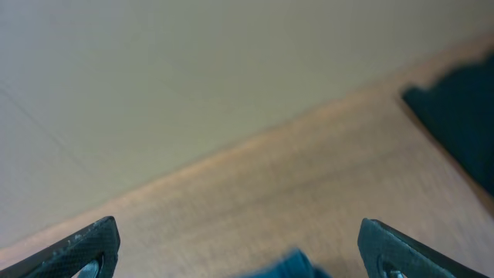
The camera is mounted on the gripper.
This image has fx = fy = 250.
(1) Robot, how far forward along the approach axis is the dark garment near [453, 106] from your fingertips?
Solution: 150 mm.
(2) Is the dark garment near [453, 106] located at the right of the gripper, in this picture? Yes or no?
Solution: Yes.
